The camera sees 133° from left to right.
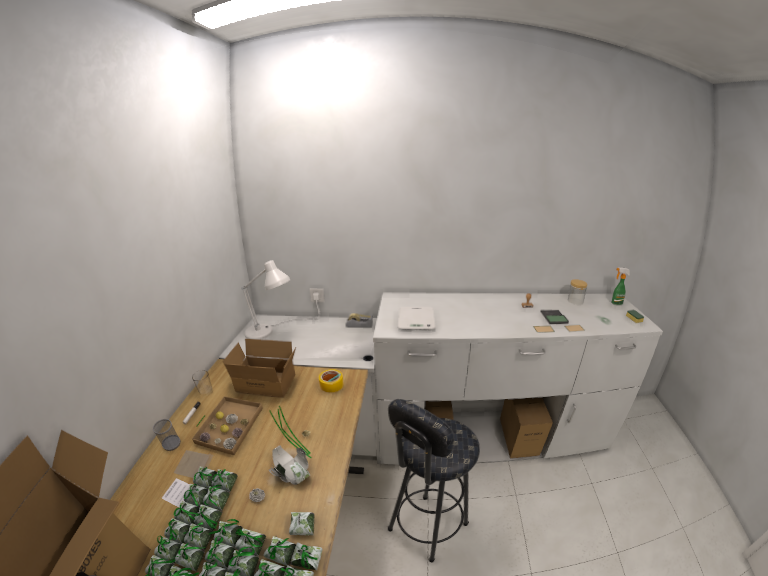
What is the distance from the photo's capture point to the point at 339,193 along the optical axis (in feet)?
5.565

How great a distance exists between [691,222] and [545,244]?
118.6 cm

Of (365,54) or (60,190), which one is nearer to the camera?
(60,190)

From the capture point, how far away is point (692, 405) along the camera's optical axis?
1.552 metres

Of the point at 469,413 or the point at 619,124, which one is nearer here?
the point at 619,124

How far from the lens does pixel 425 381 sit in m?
1.514

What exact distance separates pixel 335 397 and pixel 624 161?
6.488 feet

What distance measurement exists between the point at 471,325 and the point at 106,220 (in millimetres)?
1557

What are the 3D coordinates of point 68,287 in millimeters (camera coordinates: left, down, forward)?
(949, -2, 677)

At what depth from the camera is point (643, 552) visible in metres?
0.939

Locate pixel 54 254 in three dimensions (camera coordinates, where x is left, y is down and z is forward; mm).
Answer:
(954, -97, 617)

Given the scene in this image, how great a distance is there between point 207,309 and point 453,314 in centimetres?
122.9

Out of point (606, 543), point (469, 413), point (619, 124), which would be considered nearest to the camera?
point (606, 543)

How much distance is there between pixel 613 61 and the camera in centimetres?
123.6

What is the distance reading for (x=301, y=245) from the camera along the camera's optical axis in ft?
5.989

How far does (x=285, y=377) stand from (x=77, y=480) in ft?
3.065

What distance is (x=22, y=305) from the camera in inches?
19.77

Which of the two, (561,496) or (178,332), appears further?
(561,496)

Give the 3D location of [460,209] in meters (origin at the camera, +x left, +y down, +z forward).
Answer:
(-0.401, -0.412, 1.675)

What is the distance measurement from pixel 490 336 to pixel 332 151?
120.1 centimetres

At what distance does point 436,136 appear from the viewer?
1541 mm

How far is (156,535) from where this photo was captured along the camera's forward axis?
636 mm

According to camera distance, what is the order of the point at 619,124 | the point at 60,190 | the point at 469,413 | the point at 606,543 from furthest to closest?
the point at 469,413 > the point at 619,124 > the point at 606,543 > the point at 60,190
